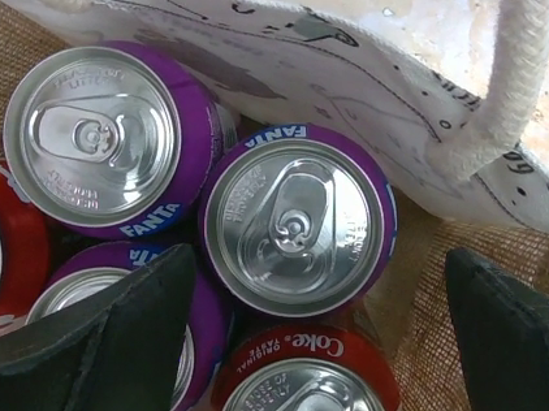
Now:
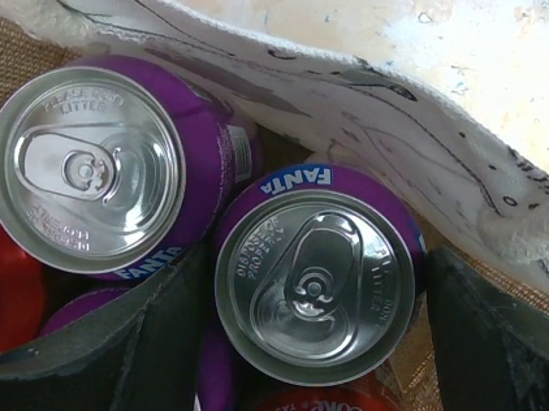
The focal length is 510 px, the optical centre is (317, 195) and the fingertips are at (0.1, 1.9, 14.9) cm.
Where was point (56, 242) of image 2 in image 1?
[67, 202]
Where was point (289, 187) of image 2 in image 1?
[270, 140]
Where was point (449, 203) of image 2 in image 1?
[407, 153]
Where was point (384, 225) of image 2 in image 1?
[354, 169]
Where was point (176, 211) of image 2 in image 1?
[172, 170]
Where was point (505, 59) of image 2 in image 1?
[464, 45]
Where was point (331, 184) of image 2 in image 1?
[306, 136]
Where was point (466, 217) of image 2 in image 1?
[421, 161]
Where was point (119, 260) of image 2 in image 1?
[123, 215]
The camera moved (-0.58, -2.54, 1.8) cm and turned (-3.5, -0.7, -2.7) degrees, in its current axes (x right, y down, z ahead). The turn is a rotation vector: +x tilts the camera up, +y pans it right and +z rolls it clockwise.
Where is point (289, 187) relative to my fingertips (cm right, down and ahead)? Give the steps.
In image 1: (270, 140)
Lens distortion: small
With the camera's turn undone = (270, 140) rotated by (3.5, 0.7, 2.7) degrees = (279, 106)
Shift in y = 106 - 187 = -81 px
Pixels from centre = 106 - 195 = -89 px
Depth = (focal length * move down - pixels from centre * move ahead) / shift = (510 * (-2.54) - (-89) * 1.8) / (-81) = (-1295.4 - (-160.2)) / (-81) = -1135.2 / (-81) = 14.0 cm
Right of the camera = (x - centre x) * depth / focal length = (289 - 317) * 14.0 / 510 = -0.8 cm
Down from the camera = (y - centre y) * depth / focal length = (187 - 195) * 14.0 / 510 = -0.2 cm
From the fingertips = (right, down, depth) - fingertips = (-0.8, -0.2, 14.0) - (0.1, 1.9, 14.9) = (-0.9, -2.1, -0.9) cm
Is that point where the fingertips would close? no
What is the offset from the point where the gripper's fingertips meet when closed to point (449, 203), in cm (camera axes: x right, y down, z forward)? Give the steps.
In image 1: (407, 153)
Lens distortion: small
With the camera's turn undone = (407, 153) rotated by (3.5, 0.7, 2.7) degrees = (417, 126)
Shift in y = 126 - 203 = -77 px
Pixels from centre = 126 - 195 = -69 px
Depth = (focal length * move down - pixels from centre * move ahead) / shift = (510 * (-2.54) - (-69) * 1.8) / (-77) = (-1295.4 - (-124.2)) / (-77) = -1171.2 / (-77) = 15.2 cm
Right of the camera = (x - centre x) * depth / focal length = (449 - 317) * 15.2 / 510 = 3.9 cm
Down from the camera = (y - centre y) * depth / focal length = (203 - 195) * 15.2 / 510 = 0.2 cm
From the fingertips = (right, down, depth) - fingertips = (3.9, 0.2, 15.2) - (0.1, 1.9, 14.9) = (3.8, -1.7, 0.3) cm
Is that point where the fingertips would close? no
